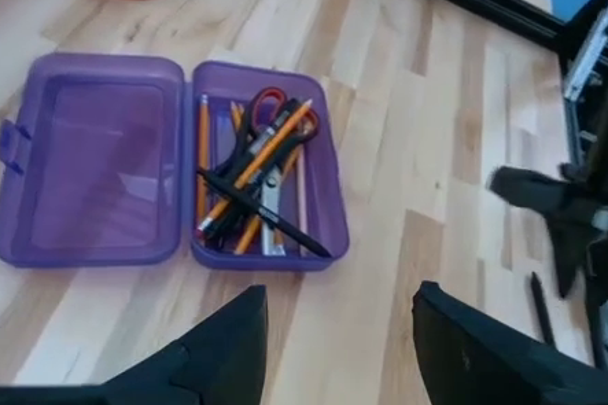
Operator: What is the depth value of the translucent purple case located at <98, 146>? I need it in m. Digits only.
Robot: 0.402
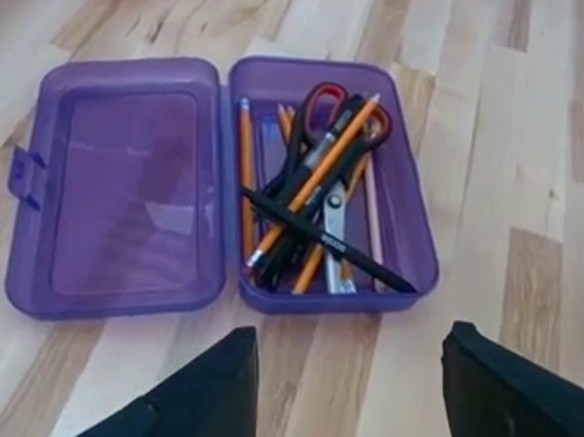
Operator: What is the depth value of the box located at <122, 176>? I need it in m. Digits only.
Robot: 0.422
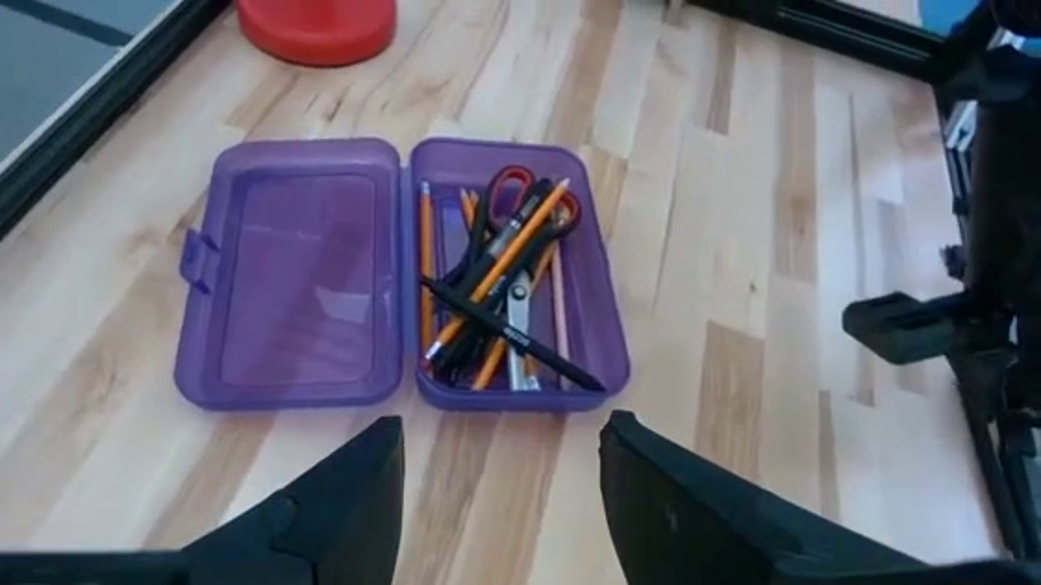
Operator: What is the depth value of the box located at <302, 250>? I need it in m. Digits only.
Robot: 0.434
